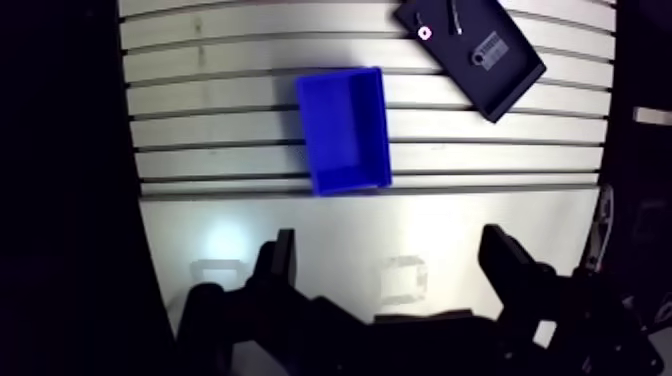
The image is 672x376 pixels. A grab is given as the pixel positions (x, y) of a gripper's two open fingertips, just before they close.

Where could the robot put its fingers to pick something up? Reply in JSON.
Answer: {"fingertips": [[358, 117], [397, 105]]}

